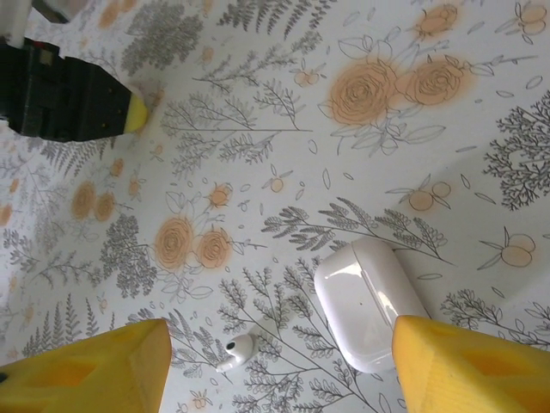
Input: Now find how far pixel (230,135) is from the tiny glossy white plastic earbud near (236,349). A rough figure will do.
Output: Somewhere around 6 inches.
Input: How far from the camera would you say pixel (525,44) is? A rough figure will do.
Output: 6 inches or so.
Input: Measure pixel (536,50) to pixel (174,339), straight line. A rough figure will do.
Output: approx 11 inches
